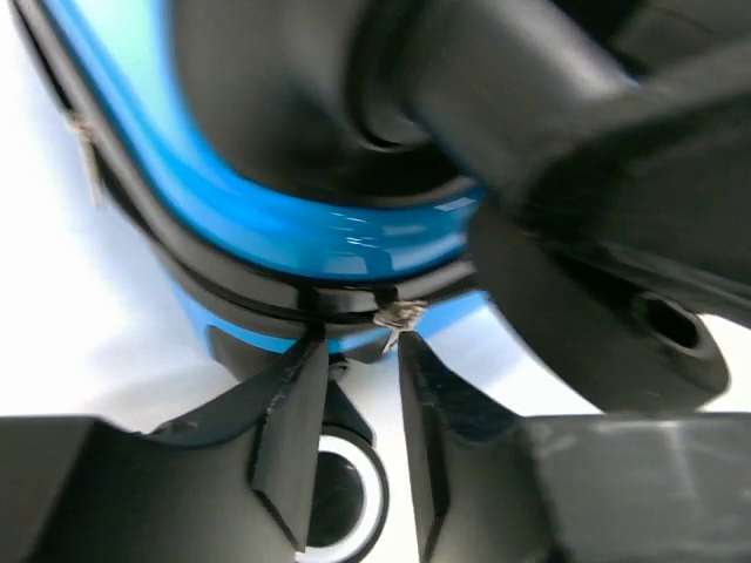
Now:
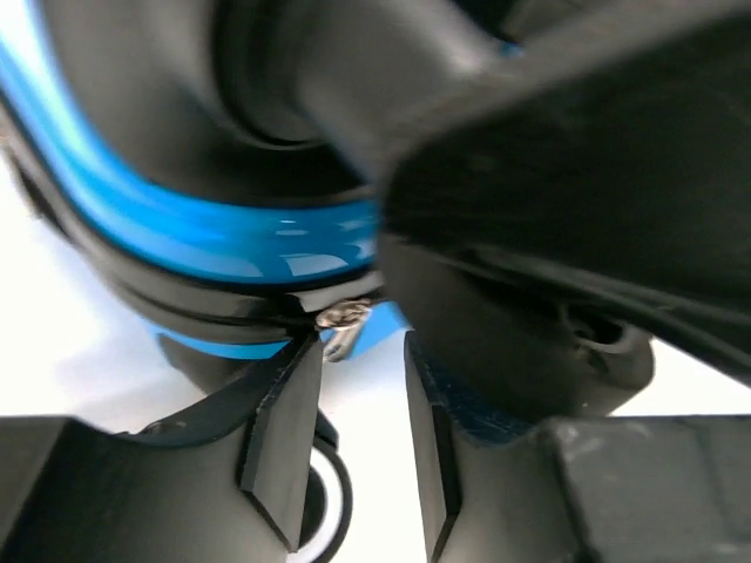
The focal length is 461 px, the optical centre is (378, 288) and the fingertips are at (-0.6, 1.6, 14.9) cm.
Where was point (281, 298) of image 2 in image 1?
[338, 291]
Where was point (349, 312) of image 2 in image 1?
[403, 312]
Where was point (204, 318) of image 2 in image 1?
[258, 309]
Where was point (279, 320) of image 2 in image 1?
[333, 316]
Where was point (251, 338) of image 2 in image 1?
[296, 332]
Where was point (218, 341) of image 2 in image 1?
[265, 334]
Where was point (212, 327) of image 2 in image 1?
[263, 319]
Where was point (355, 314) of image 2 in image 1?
[410, 314]
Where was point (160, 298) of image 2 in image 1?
[222, 285]
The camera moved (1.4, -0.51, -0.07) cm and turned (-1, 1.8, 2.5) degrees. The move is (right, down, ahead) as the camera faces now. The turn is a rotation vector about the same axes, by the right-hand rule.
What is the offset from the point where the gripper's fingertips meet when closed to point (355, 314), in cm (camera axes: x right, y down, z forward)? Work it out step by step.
Same point in image 1: (410, 314)
Lens distortion: small
With the camera's turn undone = (410, 314) rotated by (1, -1.8, -2.5) degrees = (396, 305)
Parallax in x = 396 - 355 = 41 px
Pixels from centre = 396 - 378 = 18 px
Depth = (focal length × move right - pixels from centre × move ahead) / parallax = (461 × 1.4 - 18 × (-0.07)) / 41 = (645.4 - (-1.26)) / 41 = 646.66 / 41 = 15.8 cm
Right of the camera = (x - centre x) × depth / focal length = (355 - 378) × 15.8 / 461 = -0.8 cm
Down from the camera = (y - centre y) × depth / focal length = (314 - 288) × 15.8 / 461 = 0.9 cm
From the fingertips = (right, down, depth) - fingertips = (-0.8, 0.9, 15.8) - (-0.6, 1.6, 14.9) = (-0.2, -0.7, 0.9) cm
If I closed now, would that point be between the fingertips? maybe
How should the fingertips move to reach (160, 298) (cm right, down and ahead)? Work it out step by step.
Same point in image 1: (222, 285)
Lens distortion: small
With the camera's turn undone = (222, 285) rotated by (1, -1.8, -2.5) degrees = (206, 284)
Parallax in x = 206 - 160 = 46 px
Pixels from centre = 206 - 378 = -172 px
Depth = (focal length × move right - pixels from centre × move ahead) / parallax = (461 × 1.4 - (-172) × (-0.07)) / 46 = (645.4 - 12.04) / 46 = 633.36 / 46 = 13.8 cm
Right of the camera = (x - centre x) × depth / focal length = (160 - 378) × 13.8 / 461 = -6.5 cm
Down from the camera = (y - centre y) × depth / focal length = (298 - 288) × 13.8 / 461 = 0.3 cm
From the fingertips = (right, down, depth) - fingertips = (-6.5, 0.3, 13.8) - (-0.6, 1.6, 14.9) = (-5.9, -1.3, -1.1) cm
If I closed now, would that point be between the fingertips? no
